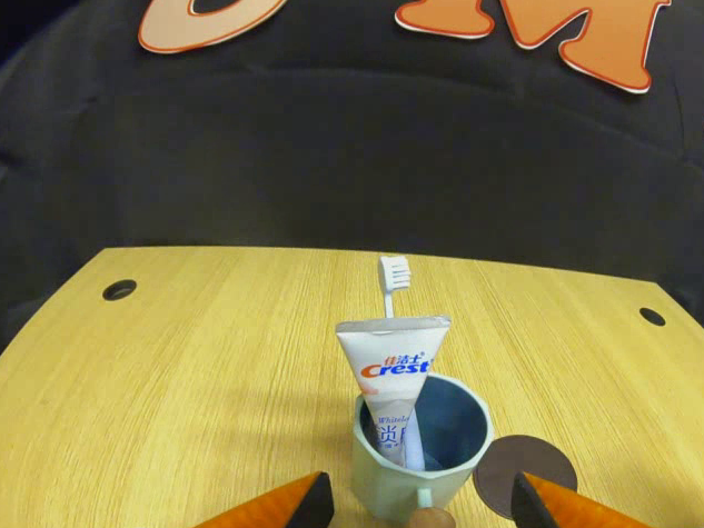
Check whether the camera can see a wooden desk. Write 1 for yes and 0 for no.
1
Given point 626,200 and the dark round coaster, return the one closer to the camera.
The dark round coaster is closer to the camera.
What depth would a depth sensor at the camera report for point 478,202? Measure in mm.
523 mm, roughly.
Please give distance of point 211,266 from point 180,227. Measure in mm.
About 119 mm apart.
